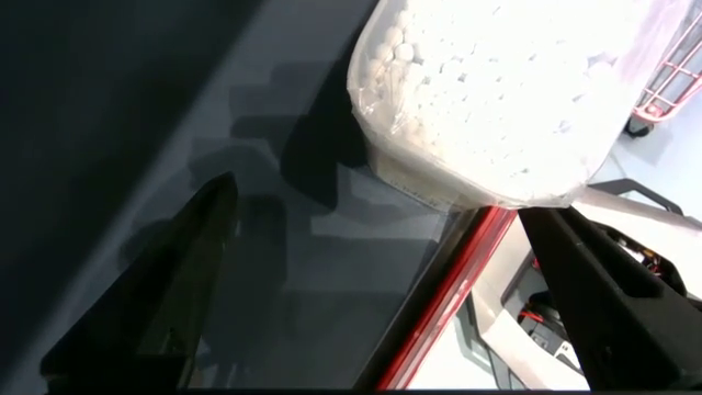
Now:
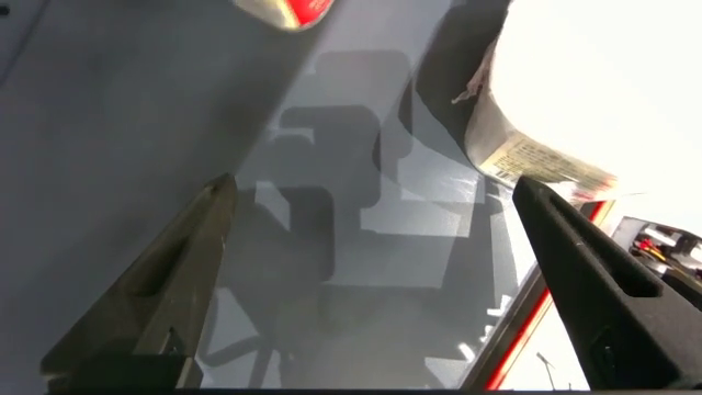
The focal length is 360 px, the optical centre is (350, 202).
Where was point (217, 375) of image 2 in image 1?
hidden
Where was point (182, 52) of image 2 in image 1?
out of view
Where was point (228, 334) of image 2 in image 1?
hidden
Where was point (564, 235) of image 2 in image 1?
on the gripper
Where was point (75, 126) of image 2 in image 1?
out of view
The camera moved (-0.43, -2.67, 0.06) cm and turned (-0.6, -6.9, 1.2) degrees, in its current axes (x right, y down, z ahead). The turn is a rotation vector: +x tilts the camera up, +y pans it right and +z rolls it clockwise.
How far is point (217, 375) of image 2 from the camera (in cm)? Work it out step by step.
Same point in image 1: hidden, so can't triangulate
Depth by eye ≈ 17.2 cm
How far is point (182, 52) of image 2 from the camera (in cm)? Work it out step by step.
Same point in image 1: out of view, so can't triangulate
Depth by eye ≈ 19.3 cm
